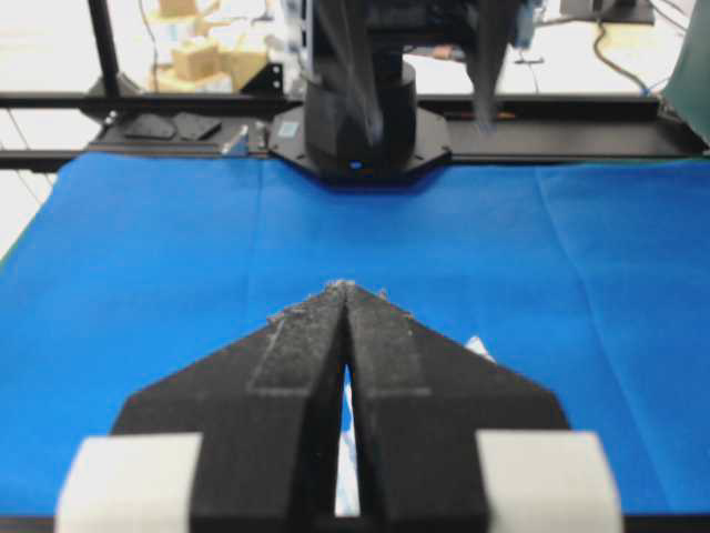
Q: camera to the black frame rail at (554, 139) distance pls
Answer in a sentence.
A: It's roughly 84 centimetres from the lens.
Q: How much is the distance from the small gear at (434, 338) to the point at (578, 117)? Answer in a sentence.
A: I can't answer that: there isn't a small gear in the photo.
